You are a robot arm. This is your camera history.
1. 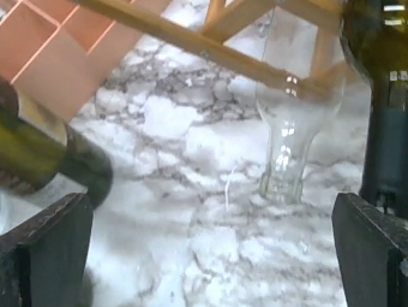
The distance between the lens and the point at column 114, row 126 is 51.3 centimetres.
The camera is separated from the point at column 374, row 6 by 27.0 centimetres.
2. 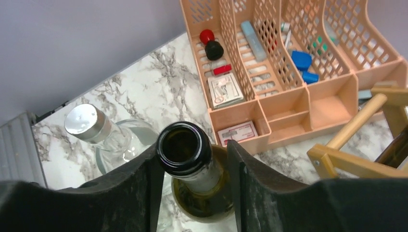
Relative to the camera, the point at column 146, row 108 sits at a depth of 46.7 centimetres.
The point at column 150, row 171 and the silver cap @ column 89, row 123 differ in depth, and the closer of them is the point at column 150, row 171.
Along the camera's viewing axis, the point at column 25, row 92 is 47.7 centimetres out.
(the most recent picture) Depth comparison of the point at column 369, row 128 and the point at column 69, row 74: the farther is the point at column 69, row 74.
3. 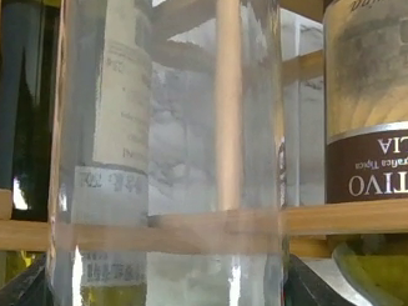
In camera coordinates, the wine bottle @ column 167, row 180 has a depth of 11.5 centimetres.
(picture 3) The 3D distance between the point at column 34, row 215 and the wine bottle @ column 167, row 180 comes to 9.6 centimetres.
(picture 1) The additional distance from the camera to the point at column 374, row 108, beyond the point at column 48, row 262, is 15.3 centimetres.
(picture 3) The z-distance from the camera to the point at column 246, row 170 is 12.1 centimetres.
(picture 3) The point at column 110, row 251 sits 11.2 centimetres from the camera.
